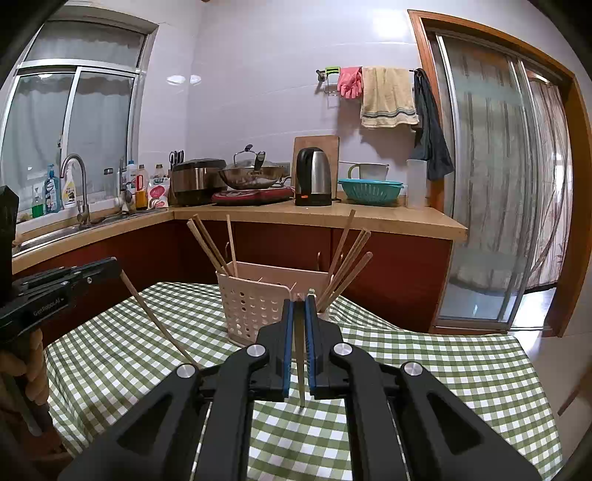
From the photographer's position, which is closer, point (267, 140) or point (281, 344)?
point (281, 344)

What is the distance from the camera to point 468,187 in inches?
43.37

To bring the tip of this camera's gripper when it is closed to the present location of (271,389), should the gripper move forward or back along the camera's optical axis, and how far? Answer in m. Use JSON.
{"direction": "back", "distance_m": 0.067}

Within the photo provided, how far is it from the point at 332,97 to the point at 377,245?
3.021 feet

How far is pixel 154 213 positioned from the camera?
2.860 feet

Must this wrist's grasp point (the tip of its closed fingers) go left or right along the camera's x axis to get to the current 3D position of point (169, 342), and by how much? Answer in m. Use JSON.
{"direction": "left", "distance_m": 0.256}

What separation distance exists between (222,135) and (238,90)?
0.34 meters

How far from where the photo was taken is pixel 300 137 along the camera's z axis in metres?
1.16

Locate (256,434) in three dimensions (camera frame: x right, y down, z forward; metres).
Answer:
(-0.053, 0.234, 0.213)

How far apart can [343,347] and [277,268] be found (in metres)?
0.30

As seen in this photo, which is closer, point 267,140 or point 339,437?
point 339,437

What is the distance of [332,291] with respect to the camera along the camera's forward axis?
0.29 metres

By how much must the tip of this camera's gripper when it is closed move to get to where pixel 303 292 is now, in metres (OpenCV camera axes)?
(0.008, 0.034, 0.242)

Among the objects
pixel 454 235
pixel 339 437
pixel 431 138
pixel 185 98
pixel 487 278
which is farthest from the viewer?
pixel 185 98

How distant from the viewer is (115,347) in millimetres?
323

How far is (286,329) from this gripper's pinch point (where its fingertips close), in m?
0.04

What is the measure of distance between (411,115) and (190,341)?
1.19 meters

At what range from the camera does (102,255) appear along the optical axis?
59.9 centimetres

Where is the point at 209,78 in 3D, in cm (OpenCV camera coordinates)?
(-66.9, -129.7, 126.1)

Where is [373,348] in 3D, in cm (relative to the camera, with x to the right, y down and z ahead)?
(13.8, 18.1, 37.2)

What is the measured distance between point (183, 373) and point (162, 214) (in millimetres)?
989

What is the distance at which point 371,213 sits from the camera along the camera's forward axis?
2.239ft

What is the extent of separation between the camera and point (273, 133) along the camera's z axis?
4.011ft

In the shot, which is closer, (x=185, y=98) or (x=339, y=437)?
(x=339, y=437)

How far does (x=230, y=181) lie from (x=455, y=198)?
1193 mm

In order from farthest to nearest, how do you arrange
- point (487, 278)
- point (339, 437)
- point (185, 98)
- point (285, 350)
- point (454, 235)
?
1. point (185, 98)
2. point (487, 278)
3. point (454, 235)
4. point (339, 437)
5. point (285, 350)

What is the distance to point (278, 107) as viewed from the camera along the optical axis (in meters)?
1.16
